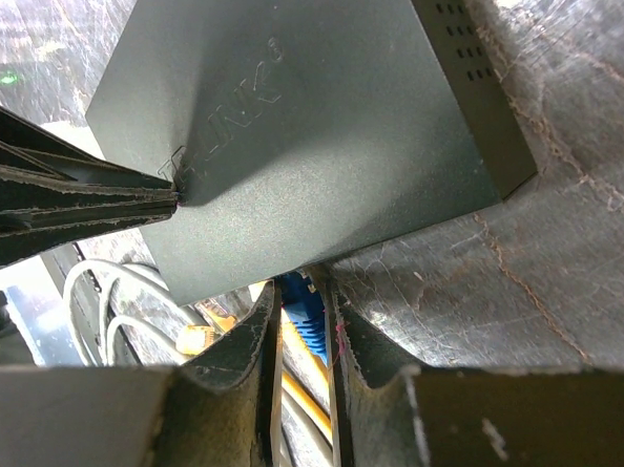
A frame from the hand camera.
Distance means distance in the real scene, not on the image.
Query: how far between pixel (204,47) and pixel (185,136)
No need to be exact. Write numbers in words.
Result: three centimetres
Query: nearer the camera? pixel (544,374) or pixel (246,465)
Result: pixel (544,374)
Query: Give me the depth of pixel (185,136). No need to be exact. Write numbers in words.
Result: fourteen centimetres
Query: Distance from camera: which is greater, pixel (204,47) or pixel (158,148)?
Result: pixel (158,148)
Query: For this image, determine the depth of pixel (160,81). No need to be exact. Write numbers in words.
Result: fourteen centimetres
